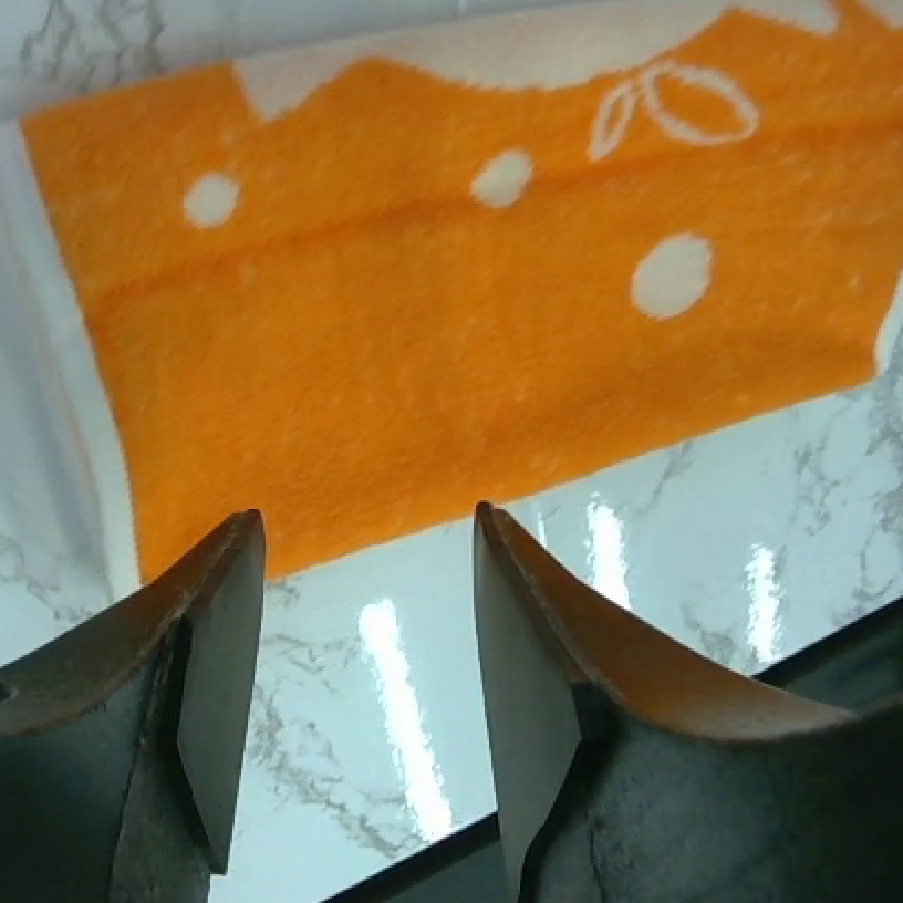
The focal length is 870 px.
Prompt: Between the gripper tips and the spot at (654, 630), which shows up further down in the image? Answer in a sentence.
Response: In the image, the spot at (654, 630) appears further down.

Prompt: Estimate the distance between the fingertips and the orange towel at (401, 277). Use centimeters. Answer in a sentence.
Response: From the fingertips, the distance to the orange towel at (401, 277) comes to 8.0 centimeters.

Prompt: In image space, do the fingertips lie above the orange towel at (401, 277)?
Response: No.

